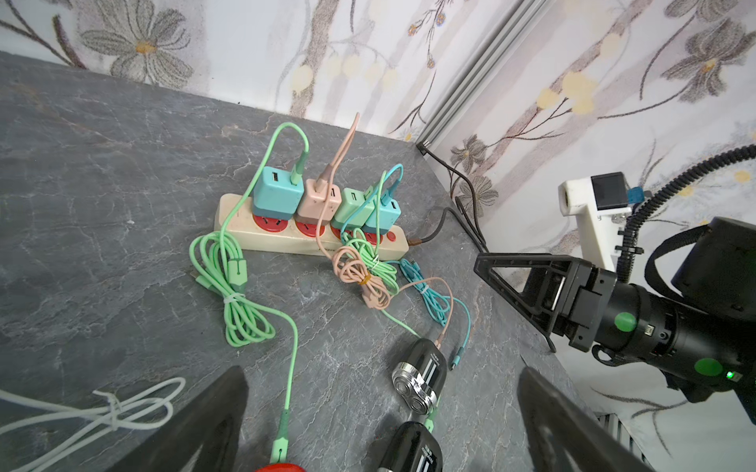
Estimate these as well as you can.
Estimate how far the teal charger at (277,195) sits to the left or right of the gripper tips.
=> left: 106 mm
Estimate how far the power strip at (287,240) sits to the left or right of the gripper tips.
=> left: 106 mm
Estimate how far the green plug at (282,439) sits to the left or right of the gripper tips.
=> left: 76 mm
Robot, how far forward along the approach axis is the green plug at (282,439) from your fingertips?
=> roughly 48 mm
In the end effector frame, what up/down move lines me up with the green plug at (282,439)?
=> down: 129 mm
Is the gripper going to be short of the teal charger at (277,195) even after moving 80 mm in the direction it points? Return a boolean.
=> true
